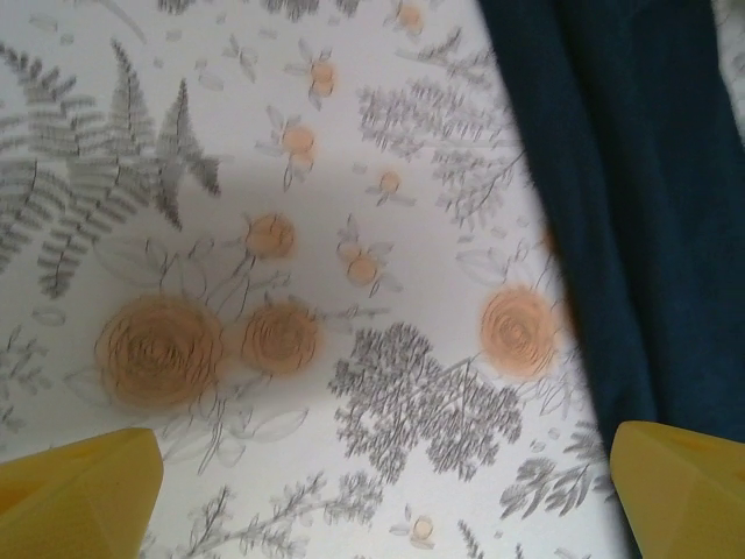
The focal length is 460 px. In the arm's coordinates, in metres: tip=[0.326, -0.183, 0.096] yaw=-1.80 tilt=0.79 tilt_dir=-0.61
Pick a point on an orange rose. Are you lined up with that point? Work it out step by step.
Orange rose: at (158, 349)
Going straight down, the gripper lands at: (308, 430)
Gap right in the image ~ -0.053 m
Gap up in the image ~ 0.028 m
Image right, in the arm's axes = (cos(yaw), sin(yaw)) = (cos(-1.80), sin(-1.80)) = (-0.227, -0.974)
Image up, in the arm's axes = (-sin(yaw), cos(yaw)) = (0.974, -0.227)
Move = gap right * image right + gap up * image up = -0.053 * (-0.227, -0.974) + 0.028 * (0.974, -0.227) = (0.039, 0.045) m
Target = tip + move = (0.326, -0.183) + (0.039, 0.045) = (0.365, -0.138) m
Distance to move = sqrt(0.039**2 + 0.045**2) = 0.060 m
Lined up (within 0.02 m)? 0.060 >= 0.02, so no
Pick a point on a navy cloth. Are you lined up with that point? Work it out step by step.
Navy cloth: at (622, 105)
Going straight down, the gripper lands at: (308, 430)
Gap right in the image ~ 0.153 m
Gap up in the image ~ 0.155 m
Image right, in the arm's axes = (cos(yaw), sin(yaw)) = (cos(-1.80), sin(-1.80)) = (-0.227, -0.974)
Image up, in the arm's axes = (-sin(yaw), cos(yaw)) = (0.974, -0.227)
Move = gap right * image right + gap up * image up = 0.153 * (-0.227, -0.974) + 0.155 * (0.974, -0.227) = (0.116, -0.184) m
Target = tip + move = (0.326, -0.183) + (0.116, -0.184) = (0.442, -0.367) m
Distance to move = sqrt(0.116**2 + (-0.184)**2) = 0.218 m
Lined up (within 0.02 m)? 0.218 >= 0.02, so no
